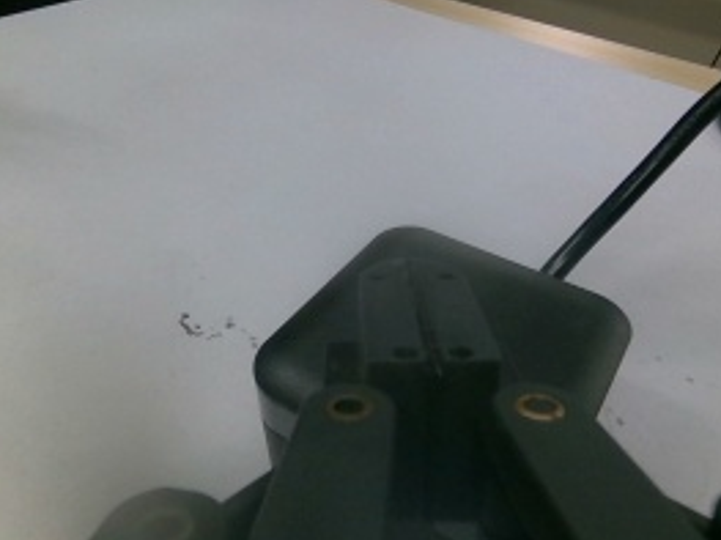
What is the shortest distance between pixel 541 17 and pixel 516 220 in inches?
53.57

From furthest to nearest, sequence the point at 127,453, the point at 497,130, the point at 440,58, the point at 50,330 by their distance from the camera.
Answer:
the point at 440,58, the point at 497,130, the point at 50,330, the point at 127,453

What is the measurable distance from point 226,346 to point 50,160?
0.513 ft

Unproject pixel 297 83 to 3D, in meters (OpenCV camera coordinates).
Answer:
(-0.036, -0.107, 0.342)

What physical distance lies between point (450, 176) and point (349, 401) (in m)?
0.207

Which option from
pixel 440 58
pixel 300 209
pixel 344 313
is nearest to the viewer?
pixel 344 313

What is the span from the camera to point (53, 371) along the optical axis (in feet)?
0.599

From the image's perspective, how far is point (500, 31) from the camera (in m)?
0.462

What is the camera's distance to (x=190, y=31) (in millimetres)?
408

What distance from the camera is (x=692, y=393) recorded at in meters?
0.177

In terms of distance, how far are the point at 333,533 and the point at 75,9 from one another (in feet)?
1.640

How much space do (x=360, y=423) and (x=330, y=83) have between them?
0.990 ft

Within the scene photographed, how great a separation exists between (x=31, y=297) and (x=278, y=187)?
106 millimetres

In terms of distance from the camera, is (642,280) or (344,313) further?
(642,280)

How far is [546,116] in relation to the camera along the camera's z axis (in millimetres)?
310

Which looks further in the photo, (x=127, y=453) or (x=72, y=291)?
(x=72, y=291)

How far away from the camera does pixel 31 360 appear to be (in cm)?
18.6

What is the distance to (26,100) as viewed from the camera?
0.329 metres

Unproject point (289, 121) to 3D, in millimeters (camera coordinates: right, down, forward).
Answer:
(-37, -76, 307)

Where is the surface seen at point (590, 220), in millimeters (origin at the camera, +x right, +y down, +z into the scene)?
(70, -15, 182)

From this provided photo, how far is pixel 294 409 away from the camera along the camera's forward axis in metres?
0.088

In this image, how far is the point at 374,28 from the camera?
0.408 m

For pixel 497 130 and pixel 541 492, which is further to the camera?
pixel 497 130
